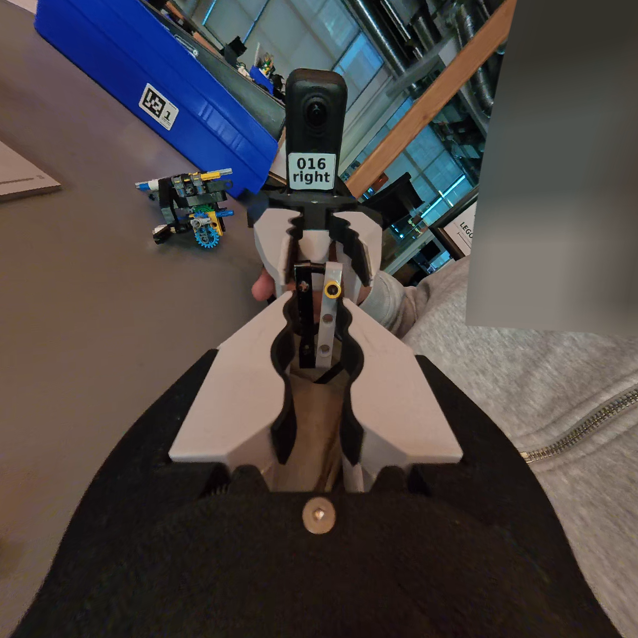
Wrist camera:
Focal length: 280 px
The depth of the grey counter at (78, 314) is 5.8 inches.
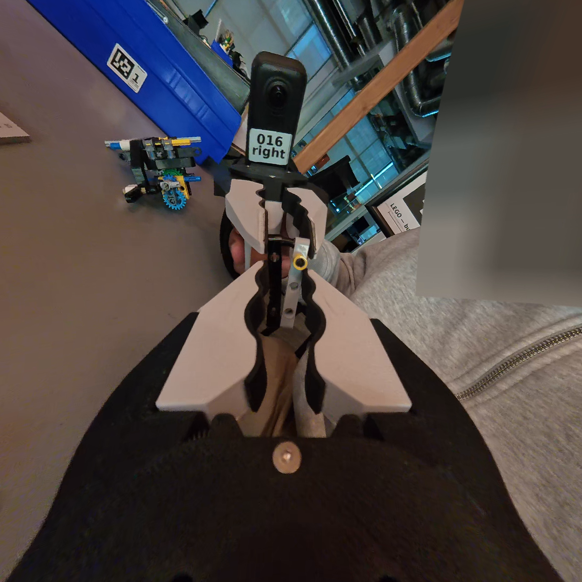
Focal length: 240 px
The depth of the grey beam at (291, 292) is 5.4 inches.
